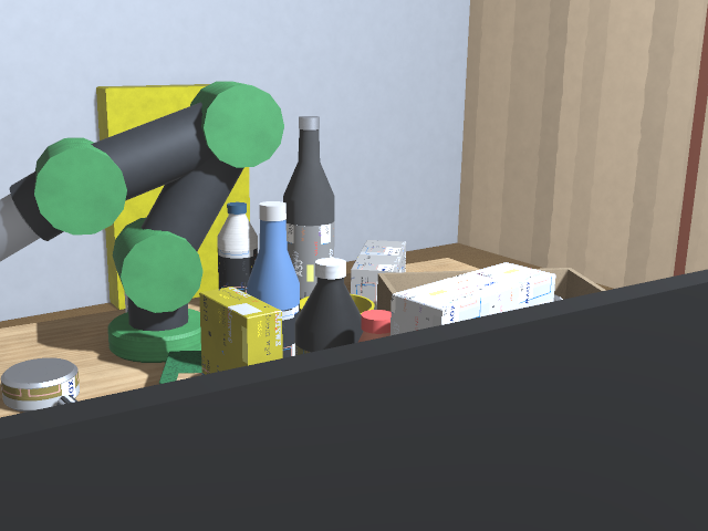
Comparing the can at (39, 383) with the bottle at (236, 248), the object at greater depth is the bottle.
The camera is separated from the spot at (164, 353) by 105 cm.
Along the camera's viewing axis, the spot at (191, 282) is 105 cm out.
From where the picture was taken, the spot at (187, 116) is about 102 cm away.
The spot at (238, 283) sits 123 cm from the camera.
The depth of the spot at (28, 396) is 90 cm.
